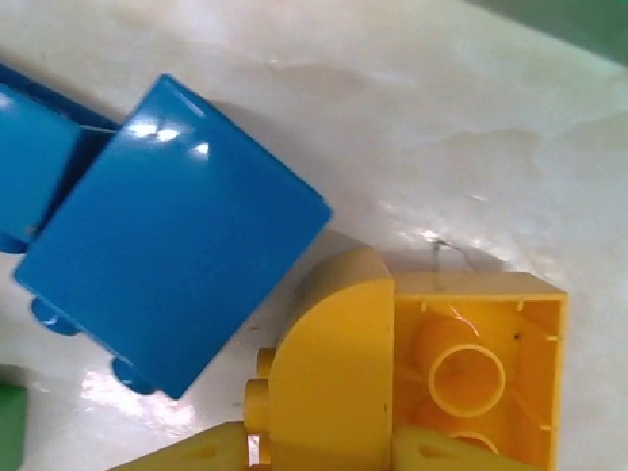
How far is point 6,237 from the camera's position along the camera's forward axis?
8.2cm

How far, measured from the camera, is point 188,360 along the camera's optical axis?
81mm

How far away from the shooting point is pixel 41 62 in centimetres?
10.5

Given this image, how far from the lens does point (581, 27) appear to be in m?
0.106

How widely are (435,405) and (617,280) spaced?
0.164 feet

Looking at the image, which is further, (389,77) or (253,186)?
(389,77)

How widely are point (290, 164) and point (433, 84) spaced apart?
3.3 cm

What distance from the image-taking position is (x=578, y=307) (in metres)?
0.113

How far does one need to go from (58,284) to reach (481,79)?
3.38 inches

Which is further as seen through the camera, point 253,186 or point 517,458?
point 517,458

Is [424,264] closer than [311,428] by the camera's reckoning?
No

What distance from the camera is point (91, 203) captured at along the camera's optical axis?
0.253 feet

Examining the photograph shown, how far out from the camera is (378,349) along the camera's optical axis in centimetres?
7.4

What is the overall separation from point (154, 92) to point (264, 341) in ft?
0.190

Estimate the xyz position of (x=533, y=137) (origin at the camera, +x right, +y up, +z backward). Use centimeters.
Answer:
(4.5, 2.0, -10.9)

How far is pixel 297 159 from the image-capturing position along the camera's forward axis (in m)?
0.108

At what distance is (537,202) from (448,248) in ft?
0.068

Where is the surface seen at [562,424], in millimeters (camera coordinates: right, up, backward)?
(55, -42, -117)

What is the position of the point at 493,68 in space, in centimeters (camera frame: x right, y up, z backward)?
(3.6, 3.3, -10.7)

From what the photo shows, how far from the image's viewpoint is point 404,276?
10.5 cm

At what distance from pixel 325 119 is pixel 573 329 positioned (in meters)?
0.069
